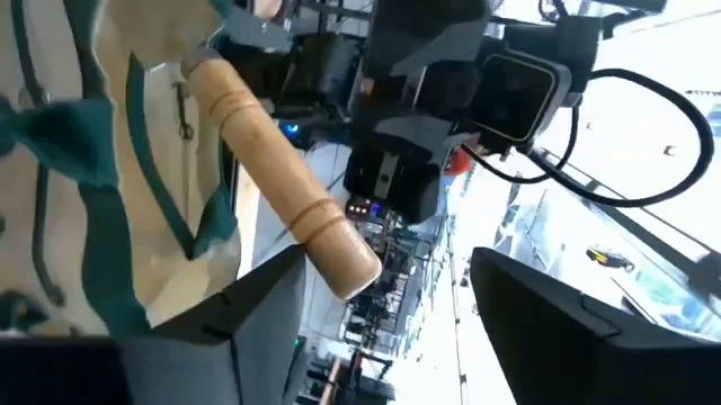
Looking at the spot at (x=345, y=318) and the spot at (x=350, y=378), what sits nearer the lens is the spot at (x=350, y=378).
The distance between the lens and the spot at (x=249, y=336) is 0.07 meters.
From the camera's viewpoint, the farther of the spot at (x=339, y=389) and the spot at (x=659, y=297) is the spot at (x=339, y=389).
Weighing the spot at (x=452, y=362) against the spot at (x=692, y=44) for camera distance, the nearer is the spot at (x=692, y=44).
Measured in 3D, the distance from the spot at (x=692, y=44) to the spot at (x=339, y=389) is 4.11 meters.
The spot at (x=345, y=318) and the spot at (x=659, y=297) are 3.40 meters apart.
